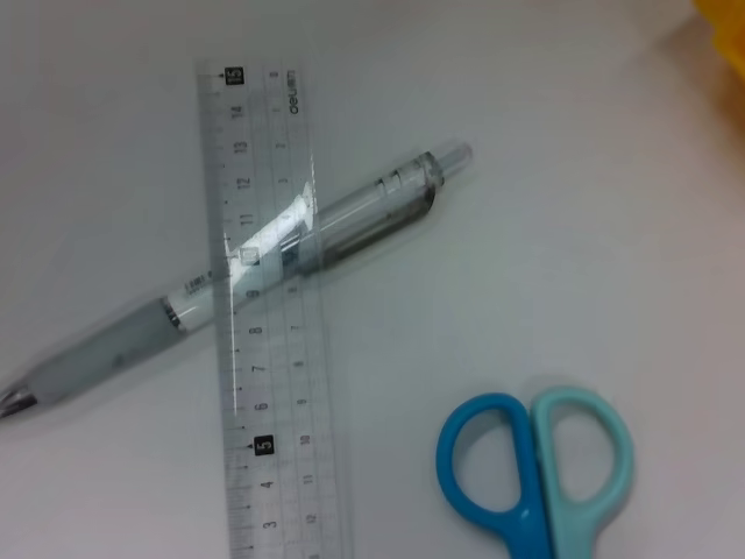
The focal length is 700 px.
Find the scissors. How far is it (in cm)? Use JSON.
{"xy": [550, 524], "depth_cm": 18.3}
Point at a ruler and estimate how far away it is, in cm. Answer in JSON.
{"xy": [281, 480], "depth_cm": 18.4}
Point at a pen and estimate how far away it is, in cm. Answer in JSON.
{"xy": [384, 206], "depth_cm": 19.6}
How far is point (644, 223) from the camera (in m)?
0.21
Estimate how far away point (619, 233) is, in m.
0.21
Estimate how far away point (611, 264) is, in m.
0.20
